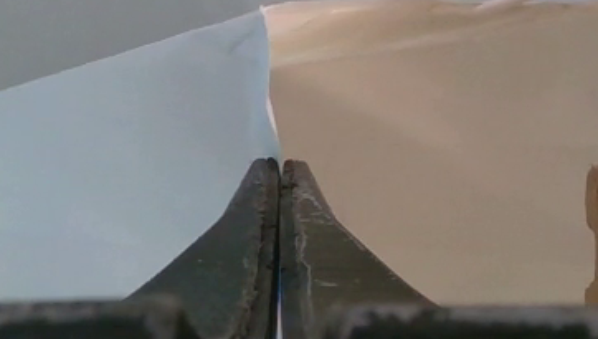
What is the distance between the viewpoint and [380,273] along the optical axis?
8.9 centimetres

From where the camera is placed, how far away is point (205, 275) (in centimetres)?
8.9

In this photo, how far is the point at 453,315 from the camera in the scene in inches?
1.34

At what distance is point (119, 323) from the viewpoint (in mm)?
34

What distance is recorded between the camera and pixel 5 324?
3.4 cm

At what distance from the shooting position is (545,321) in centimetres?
3.5

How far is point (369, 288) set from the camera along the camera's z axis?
0.085 m

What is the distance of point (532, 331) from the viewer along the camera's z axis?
34 millimetres

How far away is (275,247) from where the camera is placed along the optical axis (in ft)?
0.339
